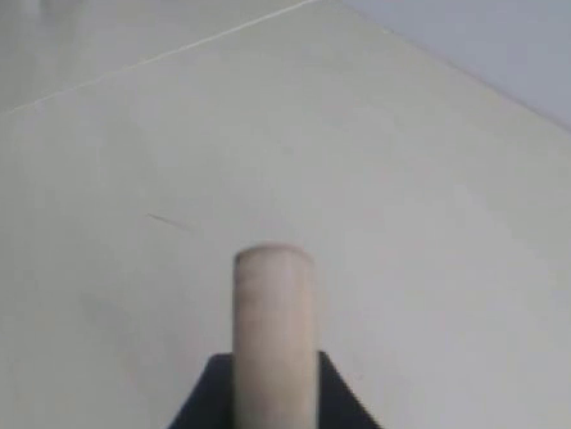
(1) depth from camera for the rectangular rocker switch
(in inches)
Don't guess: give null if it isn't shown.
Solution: null
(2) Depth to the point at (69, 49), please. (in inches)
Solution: about 38.5 inches
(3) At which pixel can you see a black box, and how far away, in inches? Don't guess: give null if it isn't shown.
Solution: null
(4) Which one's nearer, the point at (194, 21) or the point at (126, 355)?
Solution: the point at (126, 355)
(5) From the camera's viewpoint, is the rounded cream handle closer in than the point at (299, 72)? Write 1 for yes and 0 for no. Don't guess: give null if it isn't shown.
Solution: 1
